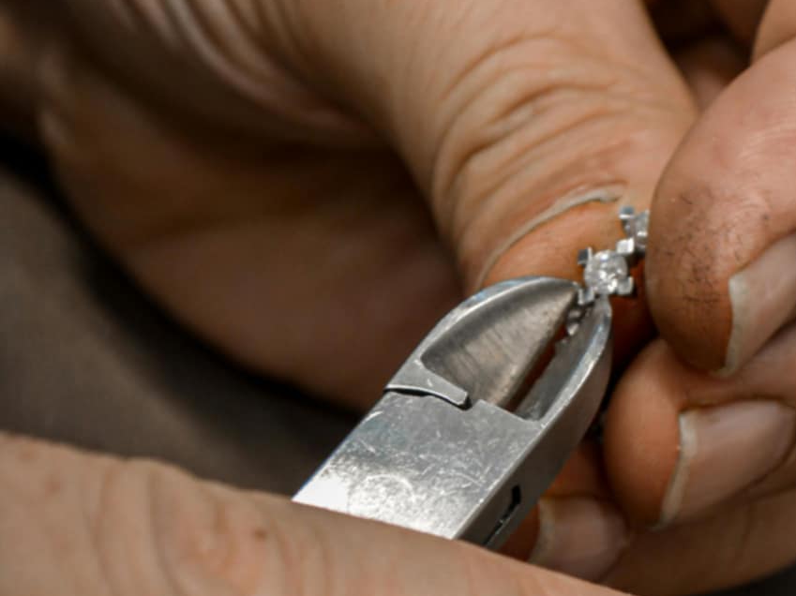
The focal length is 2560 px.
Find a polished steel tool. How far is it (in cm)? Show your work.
Position in the image: (484, 408)
Endpoints: (353, 514), (645, 238)
Size in the image = sqrt((645 - 353)**2 + (514 - 238)**2) = 402 px
Real size ~ 3.1 cm
Distance = focal length * real size / size in the image = 2560 * 3.1 / 402 = 19.7 cm
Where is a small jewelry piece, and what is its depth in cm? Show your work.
Position in the image: (614, 263)
Endpoints: (570, 327), (647, 212)
Size in the image = sqrt((647 - 570)**2 + (327 - 212)**2) = 138 px
Real size ~ 1.2 cm
Distance = focal length * real size / size in the image = 2560 * 1.2 / 138 = 22.3 cm
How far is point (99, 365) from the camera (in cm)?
27.5
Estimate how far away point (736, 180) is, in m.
0.200
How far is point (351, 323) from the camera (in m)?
0.286
